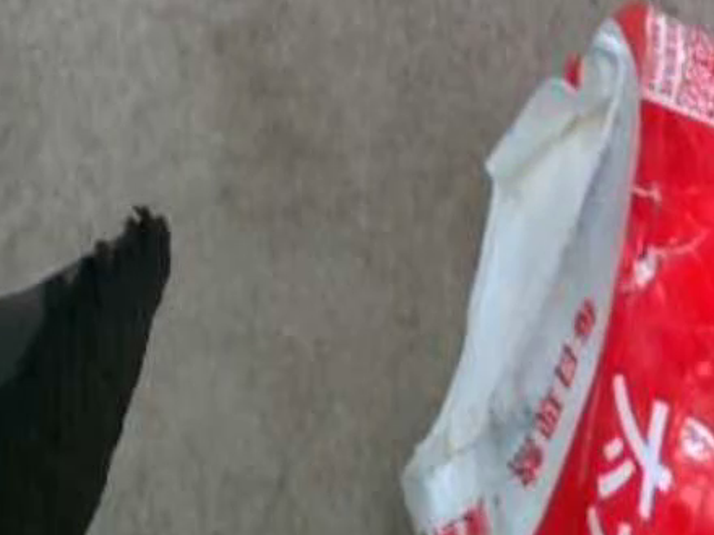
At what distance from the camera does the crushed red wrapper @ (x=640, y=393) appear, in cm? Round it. I'd estimate 19 centimetres.
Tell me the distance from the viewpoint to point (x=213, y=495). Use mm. Estimated at 233 millimetres.
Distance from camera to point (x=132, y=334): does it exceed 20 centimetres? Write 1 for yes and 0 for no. 0
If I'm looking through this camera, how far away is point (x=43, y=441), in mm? I'd say 90 millimetres.
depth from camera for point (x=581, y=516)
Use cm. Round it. I'd say 18 centimetres.
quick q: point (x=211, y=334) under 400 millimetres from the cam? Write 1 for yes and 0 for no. 1
